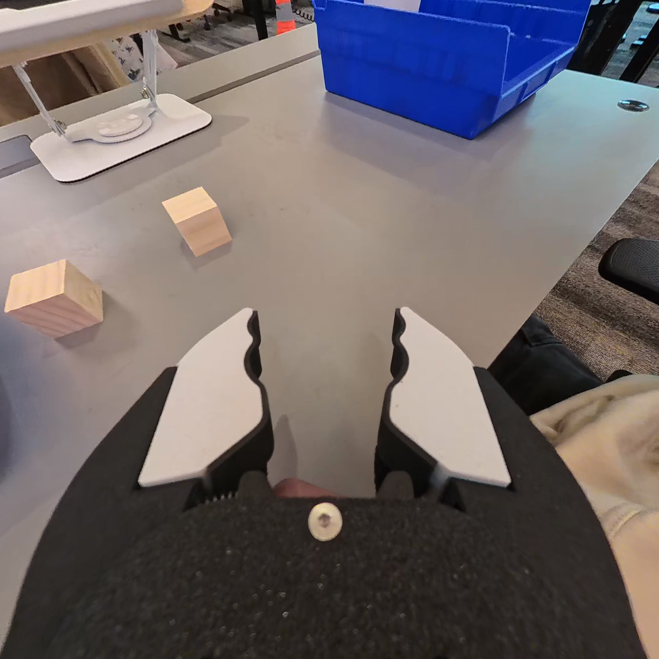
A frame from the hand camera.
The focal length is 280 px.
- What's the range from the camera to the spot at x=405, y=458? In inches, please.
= 2.7
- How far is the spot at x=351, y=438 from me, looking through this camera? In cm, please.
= 17.4
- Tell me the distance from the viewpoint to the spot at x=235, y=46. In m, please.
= 2.930
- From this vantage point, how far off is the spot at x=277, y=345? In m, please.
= 0.211
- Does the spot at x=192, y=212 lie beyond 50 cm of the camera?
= No.
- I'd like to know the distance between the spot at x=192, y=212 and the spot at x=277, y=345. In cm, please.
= 14.2
